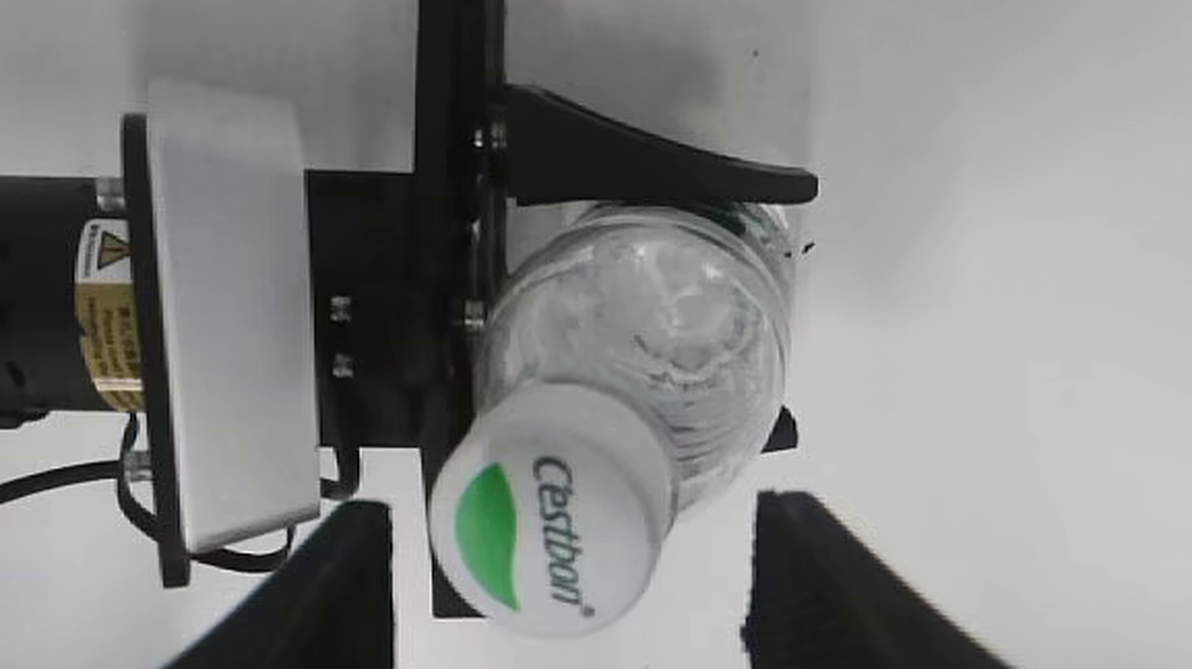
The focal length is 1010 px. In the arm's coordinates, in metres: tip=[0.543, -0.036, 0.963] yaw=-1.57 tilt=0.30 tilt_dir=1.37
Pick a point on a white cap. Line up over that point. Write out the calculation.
White cap: pixel (552, 498)
Where the gripper would land: (593, 530)
Gap right in the picture ≈ -0.005 m
Gap up in the picture ≈ 0.004 m
Picture right, in the arm's axes = (cos(yaw), sin(yaw)) = (cos(-1.57), sin(-1.57)) = (0.001, -1.000)
Picture up, in the arm's axes = (-sin(yaw), cos(yaw)) = (1.000, 0.001)
Move = gap right × picture right + gap up × picture up = -0.005 × (0.001, -1.000) + 0.004 × (1.000, 0.001) = (0.004, 0.005) m
Goal = tip + move = (0.543, -0.036) + (0.004, 0.005) = (0.547, -0.031) m
Distance to move = √(0.004² + 0.005²) = 0.006 m
Lined up to begin with (within 0.02 m)? 0.006 < 0.02, so yes
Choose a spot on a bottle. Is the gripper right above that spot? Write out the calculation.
Bottle: pixel (635, 343)
Where the gripper would land: (593, 530)
Gap right in the picture ≈ -0.007 m, ignoring height (the point only appears right of the landing spot because of the viewpoint)
Gap up in the picture ≈ 0.004 m
Picture right, in the arm's axes = (cos(yaw), sin(yaw)) = (cos(-1.57), sin(-1.57)) = (0.001, -1.000)
Picture up, in the arm's axes = (-sin(yaw), cos(yaw)) = (1.000, 0.001)
Move = gap right × picture right + gap up × picture up = -0.007 × (0.001, -1.000) + 0.004 × (1.000, 0.001) = (0.004, 0.007) m
Goal = tip + move = (0.543, -0.036) + (0.004, 0.007) = (0.547, -0.029) m
Distance to move = √(0.004² + 0.007²) = 0.008 m
Lined up (within 0.02 m)? 0.008 < 0.02, so yes
